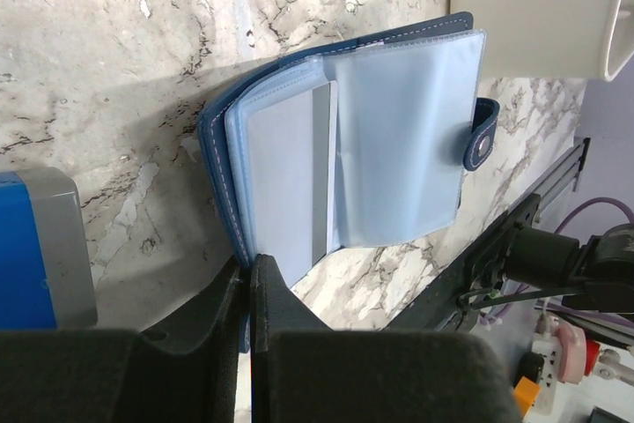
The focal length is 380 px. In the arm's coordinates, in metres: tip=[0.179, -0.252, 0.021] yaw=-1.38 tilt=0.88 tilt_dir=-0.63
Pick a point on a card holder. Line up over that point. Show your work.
Card holder: at (401, 141)
Going straight down, the gripper lands at: (228, 253)
Offset right in the picture ≈ 0.066 m
Offset up in the picture ≈ 0.044 m
Picture right, in the arm's axes = (cos(yaw), sin(yaw)) = (cos(-1.38), sin(-1.38)) = (0.190, -0.982)
Picture up, in the arm's axes = (-sin(yaw), cos(yaw)) = (0.982, 0.190)
Move = offset right · picture right + offset up · picture up = 0.066 · (0.190, -0.982) + 0.044 · (0.982, 0.190) = (0.056, -0.056) m
Target = tip + move = (0.179, -0.252) + (0.056, -0.056) = (0.235, -0.308) m
Length of the move = √(0.056² + (-0.056)²) = 0.079 m
Lined up to begin with (within 0.02 m)? 0.079 ≥ 0.02, so no
